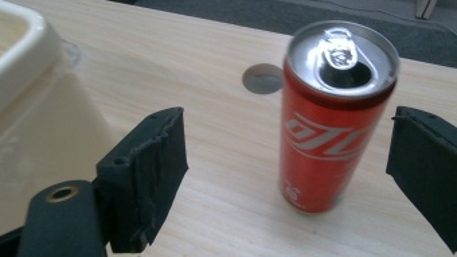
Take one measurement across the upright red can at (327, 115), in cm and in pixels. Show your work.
Real span ≈ 5.1 cm
Opposite edges: (283, 93), (369, 136)
Apparent span = √((369 - 283)² + (136 - 93)²) = 96 px
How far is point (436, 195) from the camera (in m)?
0.08
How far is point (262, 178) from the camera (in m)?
0.26
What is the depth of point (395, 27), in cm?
138.8
